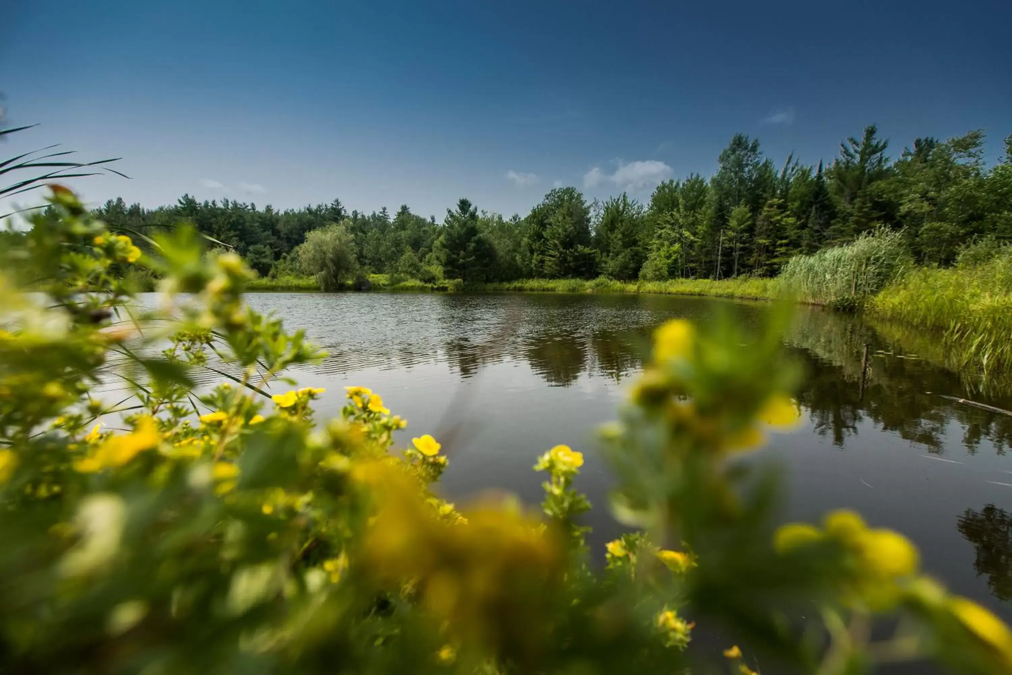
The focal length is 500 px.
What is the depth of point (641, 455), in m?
0.151
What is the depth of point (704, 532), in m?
0.150
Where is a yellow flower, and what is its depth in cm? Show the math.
Location: (121, 447)
Edges: (78, 470), (157, 428)
Apparent span = √((157 − 78)² + (470 − 428)²) = 89 px
True span ≈ 2.8 cm
Depth = focal length × true span ÷ apparent span = 500 × 2.8 ÷ 89 = 15.7 cm
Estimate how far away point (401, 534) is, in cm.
15.1
